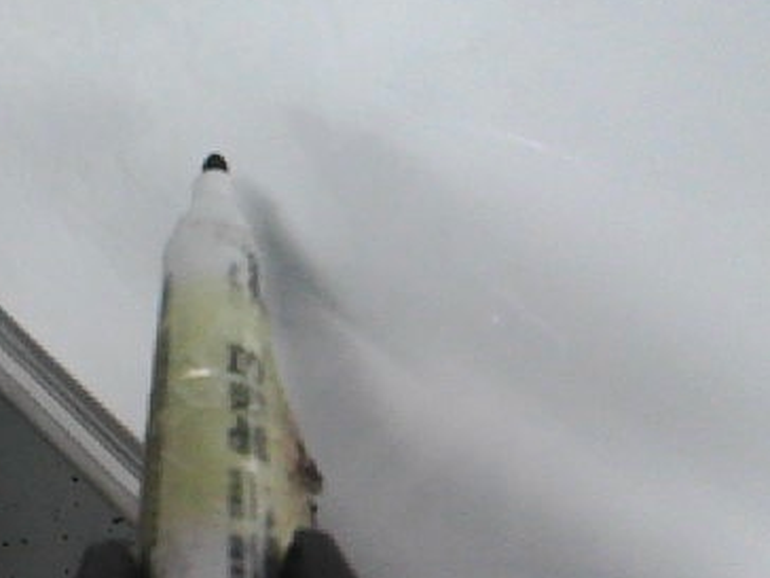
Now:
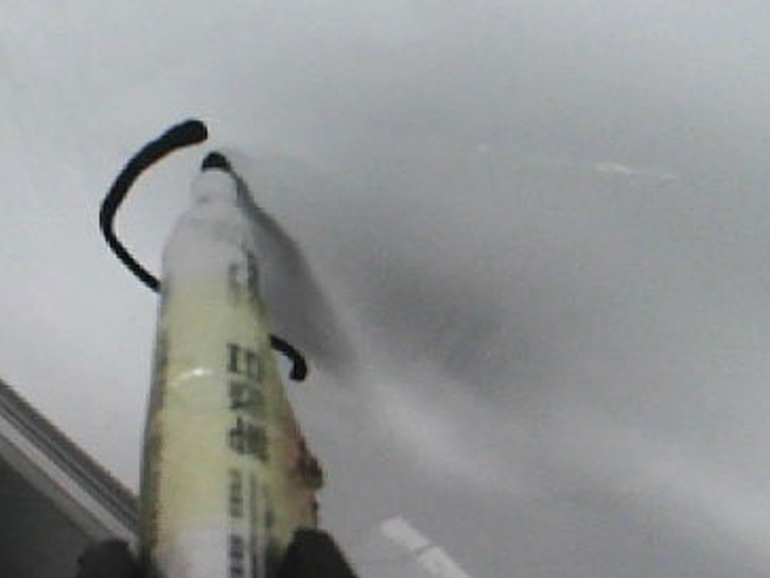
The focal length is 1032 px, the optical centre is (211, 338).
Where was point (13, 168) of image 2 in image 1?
[110, 149]
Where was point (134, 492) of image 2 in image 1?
hidden
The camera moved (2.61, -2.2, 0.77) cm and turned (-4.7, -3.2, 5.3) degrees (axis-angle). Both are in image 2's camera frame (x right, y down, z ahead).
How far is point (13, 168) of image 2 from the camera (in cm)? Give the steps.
In image 1: (110, 149)
Lens distortion: small
Corrected for the turn = (110, 149) rotated by (4.7, 3.2, -5.3) degrees = (145, 69)
Shift in x = 145 - 13 = 132 px
Pixels from centre = 145 - 211 = -66 px
Depth = (focal length · move right - pixels from centre · move ahead) / shift = (1032 · 2.61 - (-66) · 0.77) / 132 = (2693.52 - (-50.82)) / 132 = 2744.34 / 132 = 20.8 cm
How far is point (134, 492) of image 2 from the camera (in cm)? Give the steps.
In image 1: hidden, so can't triangulate
Estimated depth ≈ 23.2 cm
